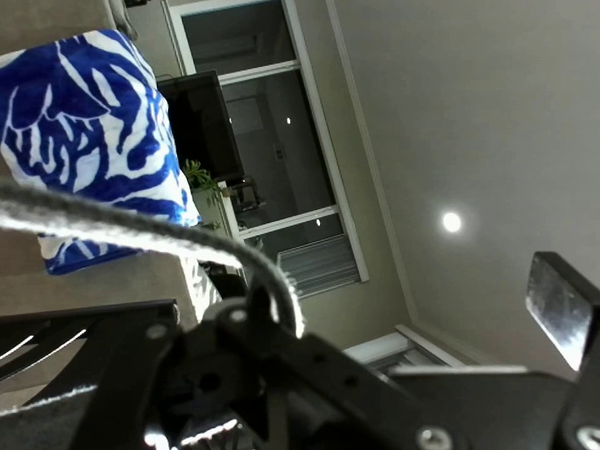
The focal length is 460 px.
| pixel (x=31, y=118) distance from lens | 1.23 m |
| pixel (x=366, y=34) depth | 3.86 m |
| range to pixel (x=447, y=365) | 3.28 m |
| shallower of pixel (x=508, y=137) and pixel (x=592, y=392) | Pixel (x=592, y=392) |
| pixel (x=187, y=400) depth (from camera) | 0.11 m |
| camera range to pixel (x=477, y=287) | 3.05 m |
